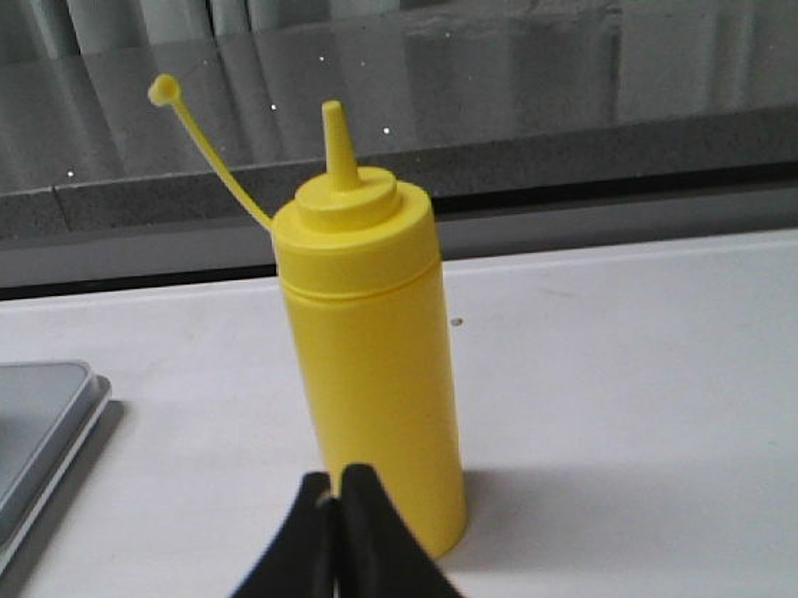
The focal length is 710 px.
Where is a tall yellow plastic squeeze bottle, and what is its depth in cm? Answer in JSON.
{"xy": [357, 237], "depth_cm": 24.8}
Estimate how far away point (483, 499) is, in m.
0.354
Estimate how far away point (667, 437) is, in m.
0.370
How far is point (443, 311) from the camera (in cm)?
28.0
